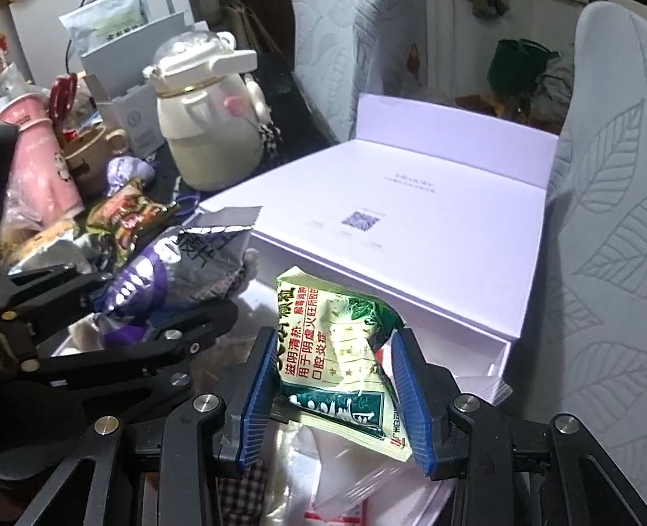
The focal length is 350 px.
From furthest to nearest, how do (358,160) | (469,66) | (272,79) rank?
(469,66) > (272,79) > (358,160)

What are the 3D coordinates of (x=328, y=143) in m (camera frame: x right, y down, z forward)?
(0.006, -0.142, 0.395)

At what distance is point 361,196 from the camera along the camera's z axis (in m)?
0.246

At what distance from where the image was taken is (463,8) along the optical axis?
128.4 centimetres

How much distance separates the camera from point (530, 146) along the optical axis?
26.9cm

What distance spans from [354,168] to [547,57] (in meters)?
1.714

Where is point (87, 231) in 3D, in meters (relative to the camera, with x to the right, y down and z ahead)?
(-0.253, -0.030, 0.305)

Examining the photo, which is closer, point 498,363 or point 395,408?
point 395,408

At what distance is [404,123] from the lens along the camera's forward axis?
335 mm

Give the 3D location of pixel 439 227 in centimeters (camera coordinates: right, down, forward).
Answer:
(7.4, -2.2, 21.2)

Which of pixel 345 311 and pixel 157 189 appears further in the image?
pixel 157 189

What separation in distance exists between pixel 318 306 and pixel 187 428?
5.8cm

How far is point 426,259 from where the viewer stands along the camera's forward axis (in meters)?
0.185

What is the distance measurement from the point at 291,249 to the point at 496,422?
15.1 cm

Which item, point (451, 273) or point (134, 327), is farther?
point (451, 273)

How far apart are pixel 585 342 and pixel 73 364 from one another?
40.2 cm

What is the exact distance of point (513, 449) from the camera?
6.1 cm

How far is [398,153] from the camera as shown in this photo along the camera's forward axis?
0.333 meters

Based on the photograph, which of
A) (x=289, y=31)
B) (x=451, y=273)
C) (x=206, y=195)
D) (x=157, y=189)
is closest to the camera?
(x=451, y=273)

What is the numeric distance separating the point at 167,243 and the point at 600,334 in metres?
0.376

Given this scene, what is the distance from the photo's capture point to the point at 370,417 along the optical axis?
92mm

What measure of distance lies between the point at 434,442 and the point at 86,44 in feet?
2.033

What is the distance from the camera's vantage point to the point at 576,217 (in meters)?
0.286
